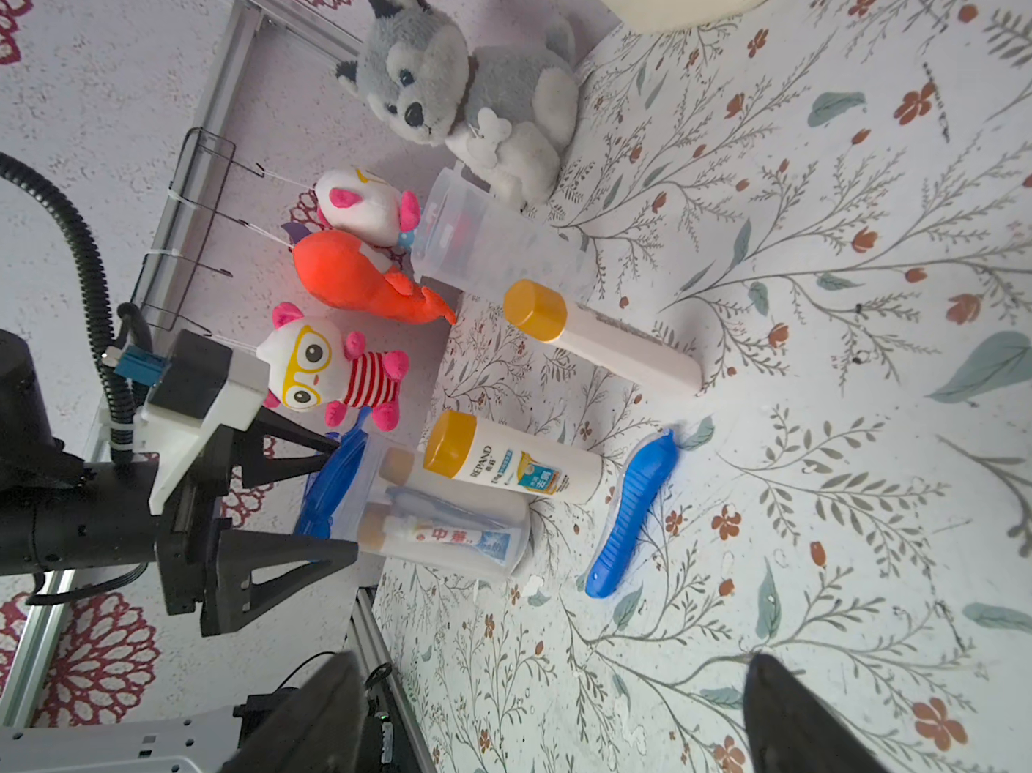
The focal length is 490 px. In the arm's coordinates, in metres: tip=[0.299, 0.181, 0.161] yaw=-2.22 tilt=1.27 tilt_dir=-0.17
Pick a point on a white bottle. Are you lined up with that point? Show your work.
White bottle: at (556, 320)
Where the gripper would land if it went straight down: (926, 708)
Error right in the image ≈ -0.062 m
Error up in the image ≈ 0.150 m
Image right, in the arm's axes = (cos(yaw), sin(yaw)) = (cos(-2.22), sin(-2.22)) = (-0.605, -0.797)
Image up, in the arm's axes = (-sin(yaw), cos(yaw)) = (0.797, -0.605)
Move = error right × image right + error up × image up = -0.062 × (-0.605, -0.797) + 0.150 × (0.797, -0.605) = (0.157, -0.041) m
New position = tip + move = (0.299, 0.181) + (0.157, -0.041) = (0.456, 0.140) m
Length of the move = √(0.157² + (-0.041)²) = 0.162 m
Lined up (within 0.02 m)? 0.162 ≥ 0.02, so no
